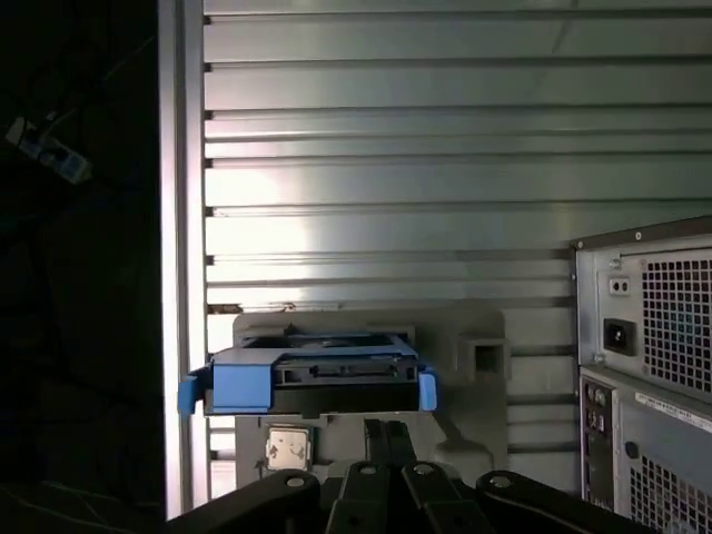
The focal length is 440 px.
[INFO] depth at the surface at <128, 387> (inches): 46
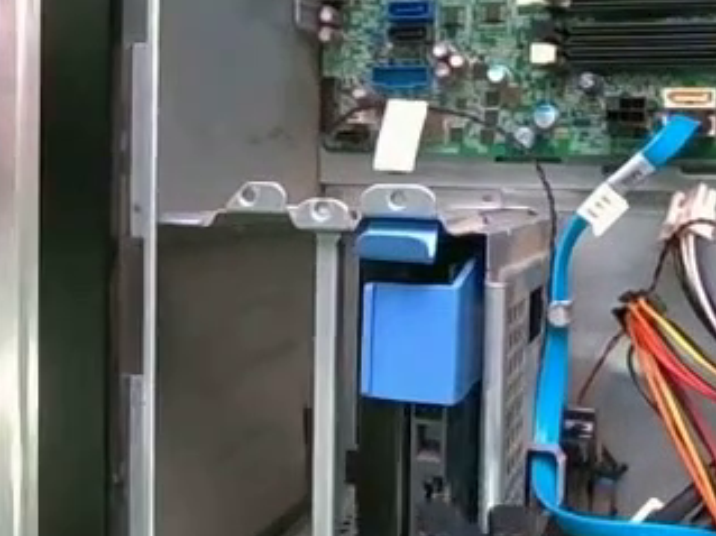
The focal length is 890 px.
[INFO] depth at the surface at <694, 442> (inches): 10
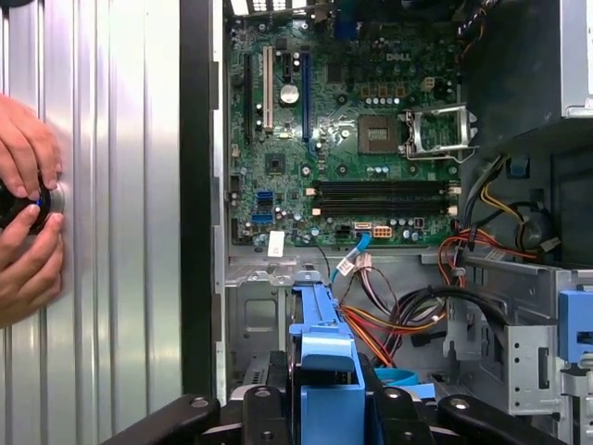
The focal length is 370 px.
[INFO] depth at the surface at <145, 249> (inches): 16
